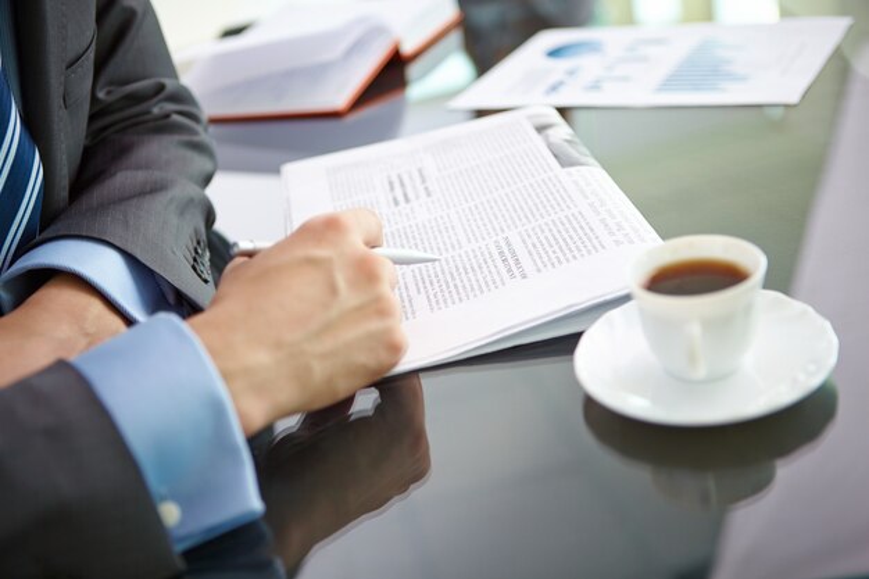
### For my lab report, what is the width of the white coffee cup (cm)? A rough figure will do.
7

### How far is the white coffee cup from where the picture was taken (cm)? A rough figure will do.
84

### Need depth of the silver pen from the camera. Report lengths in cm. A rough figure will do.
101

